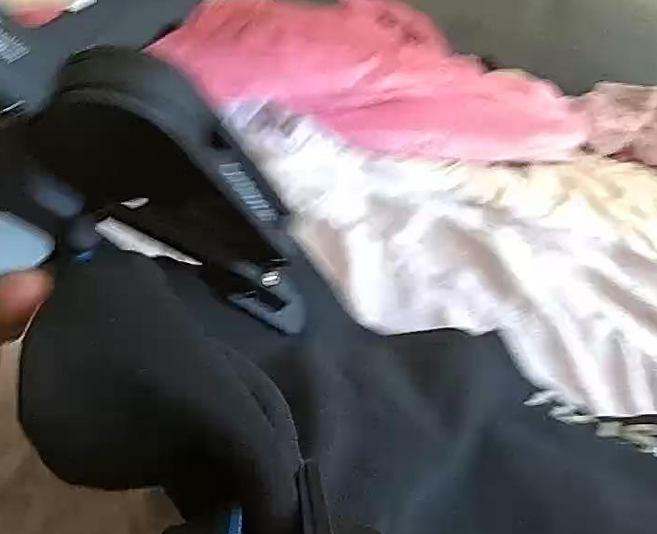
Depth to pixel x=138, y=471, please.
Options: 10.4 centimetres | 37.3 centimetres | 19.7 centimetres
Answer:
10.4 centimetres
Depth to pixel x=604, y=113, please.
Options: 72.0 centimetres | 136.7 centimetres | 37.9 centimetres | 19.9 centimetres
Answer:
136.7 centimetres
Depth to pixel x=551, y=68, please.
Options: 263.0 centimetres | 175.2 centimetres
Answer:
175.2 centimetres
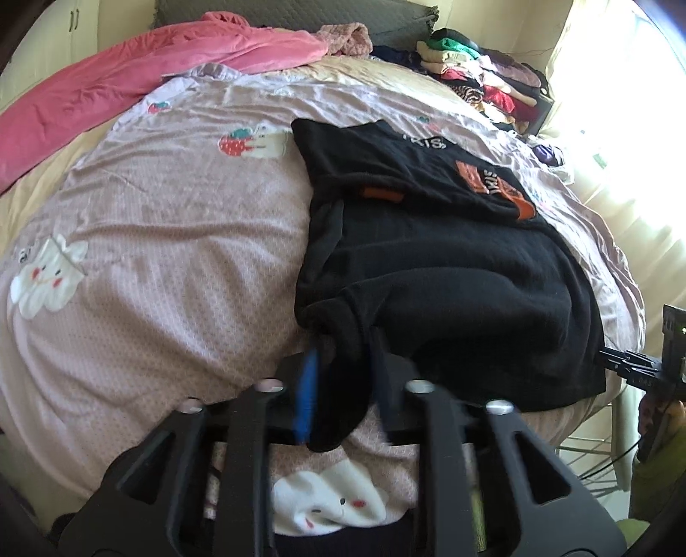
Depth to pixel x=554, y=355, please.
Options: 17.4 centimetres | 25.5 centimetres | 11.8 centimetres | 8.1 centimetres
Answer:
17.4 centimetres
Depth to pixel x=271, y=306, please.
Options: 61.5 centimetres | 118.1 centimetres | 16.7 centimetres | 32.0 centimetres
Answer:
16.7 centimetres
Depth to pixel x=188, y=407, please.
Options: 6.4 centimetres | 4.0 centimetres | 2.5 centimetres
Answer:
6.4 centimetres
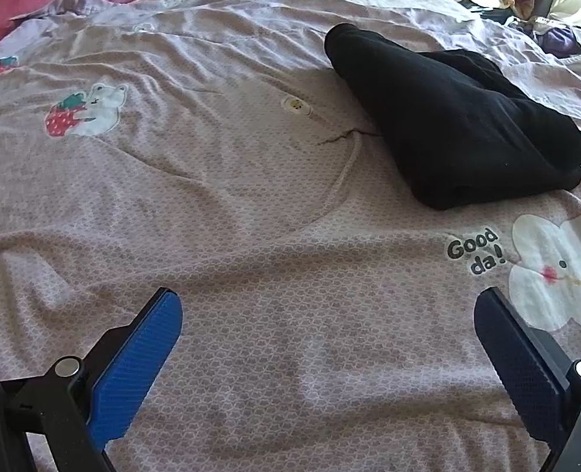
Depth to pixel x=147, y=74, please.
Options: 34.8 centimetres | 69.7 centimetres
Answer:
34.8 centimetres
Depth to pixel x=561, y=252, please.
Options: 7.9 centimetres | 22.3 centimetres | 13.3 centimetres | 37.4 centimetres
Answer:
22.3 centimetres
Depth to pixel x=517, y=221, please.
Options: 7.2 centimetres | 13.1 centimetres | 23.9 centimetres | 43.8 centimetres
Answer:
23.9 centimetres
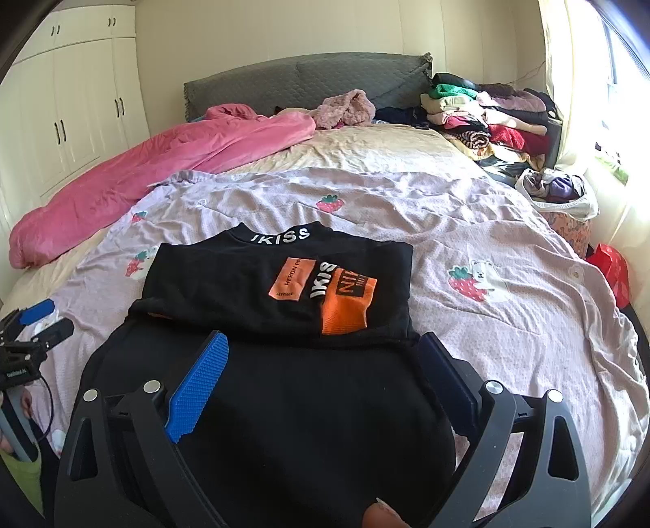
Depth to pixel x=462, y=392, please.
Options: 6.8 centimetres | 3.1 centimetres | 1.5 centimetres
Answer:
6.8 centimetres
Depth to pixel x=446, y=297, please.
Options: 6.5 centimetres | 13.4 centimetres | 57.0 centimetres | 27.6 centimetres
Answer:
27.6 centimetres
Depth to pixel x=281, y=162, please.
Options: 154.6 centimetres | 45.9 centimetres | 84.3 centimetres | 25.0 centimetres
Answer:
84.3 centimetres
